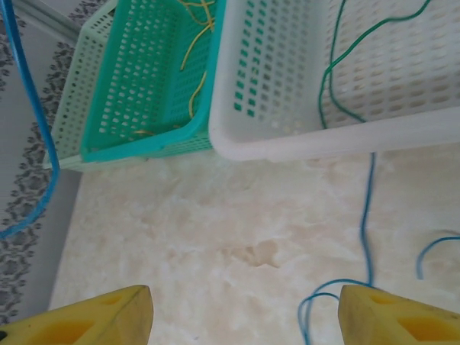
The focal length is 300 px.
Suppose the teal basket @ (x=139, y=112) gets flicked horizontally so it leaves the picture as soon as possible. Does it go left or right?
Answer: left
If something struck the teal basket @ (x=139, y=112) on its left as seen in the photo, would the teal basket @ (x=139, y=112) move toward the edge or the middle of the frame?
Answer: the middle
